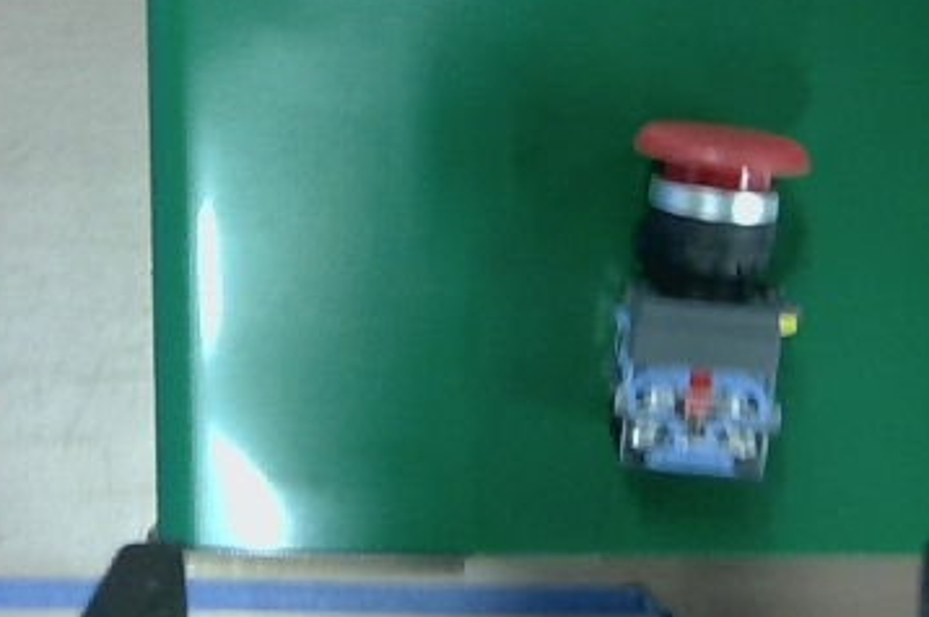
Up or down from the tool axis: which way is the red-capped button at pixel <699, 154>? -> up
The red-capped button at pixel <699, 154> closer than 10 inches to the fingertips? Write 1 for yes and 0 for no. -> 1
